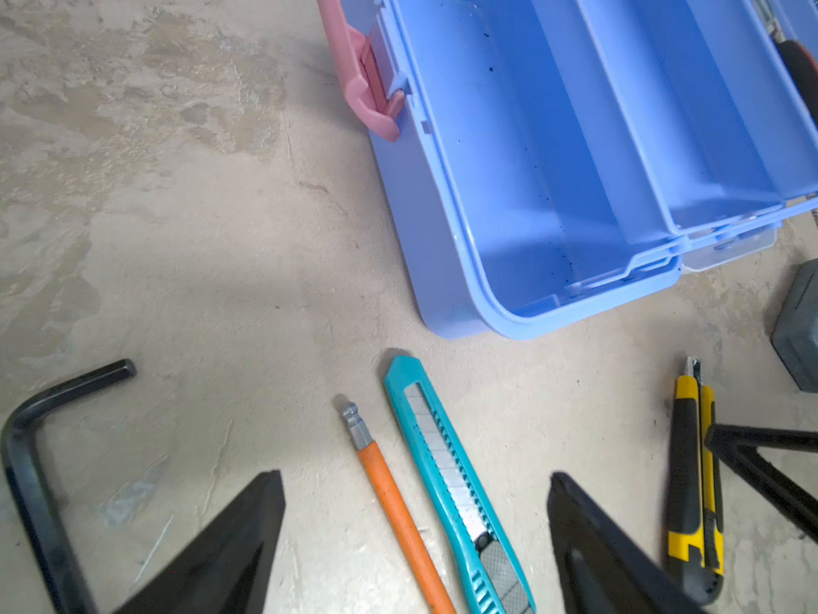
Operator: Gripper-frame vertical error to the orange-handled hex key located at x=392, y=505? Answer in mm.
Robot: Move 74 millimetres down.
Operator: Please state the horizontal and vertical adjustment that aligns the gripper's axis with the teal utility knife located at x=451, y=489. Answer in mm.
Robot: Move the gripper 22 millimetres right and 81 millimetres down.
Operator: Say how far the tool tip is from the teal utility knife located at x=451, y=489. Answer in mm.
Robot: 102 millimetres from the fingertips.
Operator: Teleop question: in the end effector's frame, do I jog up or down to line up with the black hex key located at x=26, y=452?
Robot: To aim directly at the black hex key located at x=26, y=452, the end effector must shift, in its own frame, down.
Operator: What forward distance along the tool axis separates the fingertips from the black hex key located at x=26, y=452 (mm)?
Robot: I'd say 32 millimetres.
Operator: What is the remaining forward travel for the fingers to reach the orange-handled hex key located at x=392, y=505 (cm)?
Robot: Approximately 4.7 centimetres.
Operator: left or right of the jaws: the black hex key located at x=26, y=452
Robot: Should be left.
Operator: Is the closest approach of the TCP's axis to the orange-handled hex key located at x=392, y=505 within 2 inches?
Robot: No
